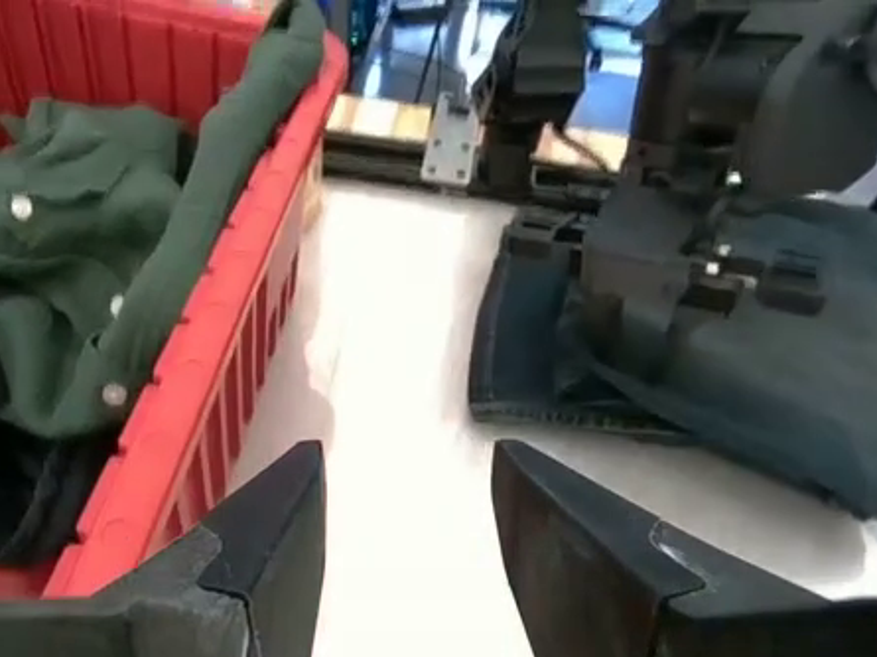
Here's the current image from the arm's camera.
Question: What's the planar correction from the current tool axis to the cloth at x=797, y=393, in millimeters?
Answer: 283 mm to the right / 106 mm down

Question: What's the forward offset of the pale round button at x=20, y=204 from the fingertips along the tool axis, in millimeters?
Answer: 262 mm

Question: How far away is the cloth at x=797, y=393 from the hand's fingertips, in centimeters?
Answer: 42 cm

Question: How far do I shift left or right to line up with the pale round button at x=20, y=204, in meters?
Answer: 0.19 m to the left

